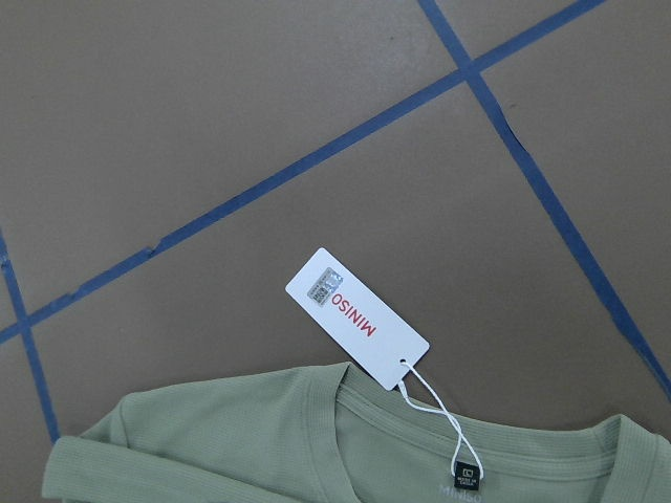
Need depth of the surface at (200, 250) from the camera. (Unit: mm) about 358 millimetres
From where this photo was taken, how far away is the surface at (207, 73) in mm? about 383 millimetres
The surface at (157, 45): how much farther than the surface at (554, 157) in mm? about 92 millimetres
